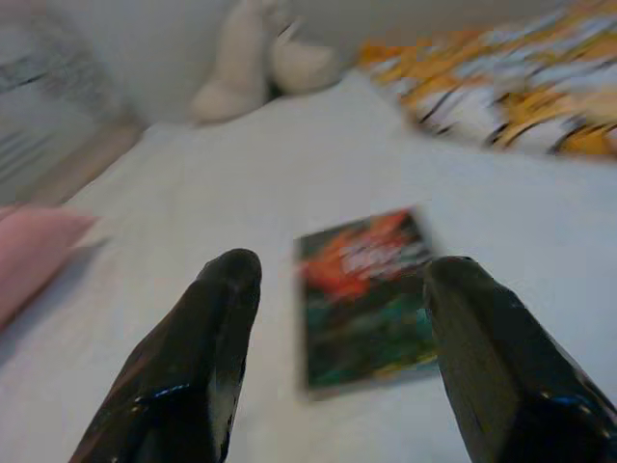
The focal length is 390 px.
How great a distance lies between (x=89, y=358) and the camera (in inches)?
15.83

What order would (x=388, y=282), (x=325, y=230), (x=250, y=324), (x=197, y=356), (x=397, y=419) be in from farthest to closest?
(x=325, y=230) > (x=388, y=282) > (x=397, y=419) > (x=250, y=324) > (x=197, y=356)

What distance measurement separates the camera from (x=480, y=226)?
0.398 meters

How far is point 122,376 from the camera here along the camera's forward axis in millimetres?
63

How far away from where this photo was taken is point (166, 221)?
0.640 m

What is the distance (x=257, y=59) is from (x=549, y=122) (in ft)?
2.673

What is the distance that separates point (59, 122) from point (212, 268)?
3.694ft

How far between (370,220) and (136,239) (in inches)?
14.88

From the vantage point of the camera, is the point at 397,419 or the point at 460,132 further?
the point at 460,132

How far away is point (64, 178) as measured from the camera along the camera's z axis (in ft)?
3.056

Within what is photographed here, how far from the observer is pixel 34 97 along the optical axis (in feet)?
3.081

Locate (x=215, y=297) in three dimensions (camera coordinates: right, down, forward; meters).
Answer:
(-0.018, 0.012, 0.074)

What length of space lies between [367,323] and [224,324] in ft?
0.887

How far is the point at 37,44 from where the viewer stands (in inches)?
39.11

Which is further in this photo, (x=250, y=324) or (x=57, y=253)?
(x=57, y=253)

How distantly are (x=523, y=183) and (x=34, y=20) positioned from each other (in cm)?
122.2

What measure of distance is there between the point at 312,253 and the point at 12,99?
88.9 centimetres

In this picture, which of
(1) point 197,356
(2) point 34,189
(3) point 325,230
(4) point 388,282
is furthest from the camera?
(2) point 34,189

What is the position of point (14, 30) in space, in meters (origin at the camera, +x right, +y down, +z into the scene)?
(-0.724, -0.491, 0.947)

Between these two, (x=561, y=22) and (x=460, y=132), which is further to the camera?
(x=561, y=22)

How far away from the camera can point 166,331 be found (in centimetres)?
6.7

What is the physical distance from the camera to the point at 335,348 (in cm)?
31.3

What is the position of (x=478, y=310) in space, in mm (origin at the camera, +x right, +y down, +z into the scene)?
(31, 15, 74)
